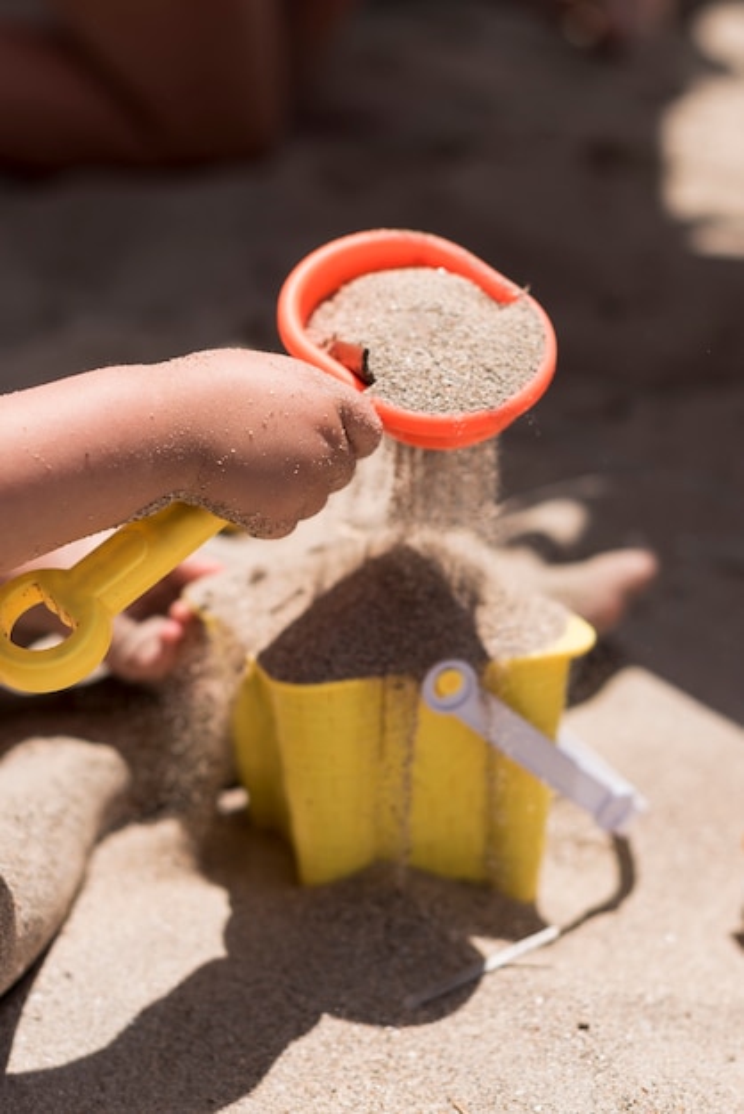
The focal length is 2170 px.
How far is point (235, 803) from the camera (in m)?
0.969
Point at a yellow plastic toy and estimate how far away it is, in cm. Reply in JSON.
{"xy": [401, 773], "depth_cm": 86.9}
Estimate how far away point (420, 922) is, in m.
0.867
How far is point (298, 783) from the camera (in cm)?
86.6
